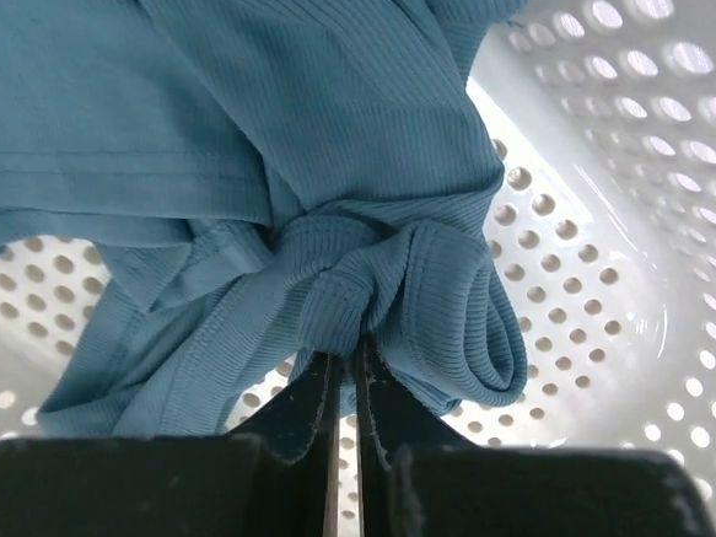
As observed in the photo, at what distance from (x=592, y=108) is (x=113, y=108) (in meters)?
0.125

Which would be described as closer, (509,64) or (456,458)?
(456,458)

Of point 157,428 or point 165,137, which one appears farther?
point 157,428

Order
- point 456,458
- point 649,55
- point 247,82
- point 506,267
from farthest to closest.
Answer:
point 506,267 → point 247,82 → point 649,55 → point 456,458

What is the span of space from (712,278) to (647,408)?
59mm

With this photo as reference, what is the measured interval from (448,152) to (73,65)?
0.326ft

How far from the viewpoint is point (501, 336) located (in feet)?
0.482

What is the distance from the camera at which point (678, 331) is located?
0.535ft

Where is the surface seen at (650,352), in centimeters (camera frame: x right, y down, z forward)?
(10.6, 3.0, 17.1)

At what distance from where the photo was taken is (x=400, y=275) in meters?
0.129

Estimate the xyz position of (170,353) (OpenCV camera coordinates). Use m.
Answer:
(-0.067, 0.030, 0.171)

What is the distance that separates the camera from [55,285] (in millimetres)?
173

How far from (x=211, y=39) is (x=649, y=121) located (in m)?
0.102

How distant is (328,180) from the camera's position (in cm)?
13.2

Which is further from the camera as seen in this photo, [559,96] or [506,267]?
[506,267]

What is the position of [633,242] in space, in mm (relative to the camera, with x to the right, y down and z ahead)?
(90, -8, 155)

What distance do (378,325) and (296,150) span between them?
5.2cm

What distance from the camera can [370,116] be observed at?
0.124 m

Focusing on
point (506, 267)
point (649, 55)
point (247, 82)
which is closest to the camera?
point (649, 55)

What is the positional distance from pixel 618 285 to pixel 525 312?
0.032m

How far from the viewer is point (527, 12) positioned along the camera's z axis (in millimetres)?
111

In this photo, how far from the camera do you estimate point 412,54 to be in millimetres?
111

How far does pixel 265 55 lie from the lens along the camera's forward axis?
117 millimetres
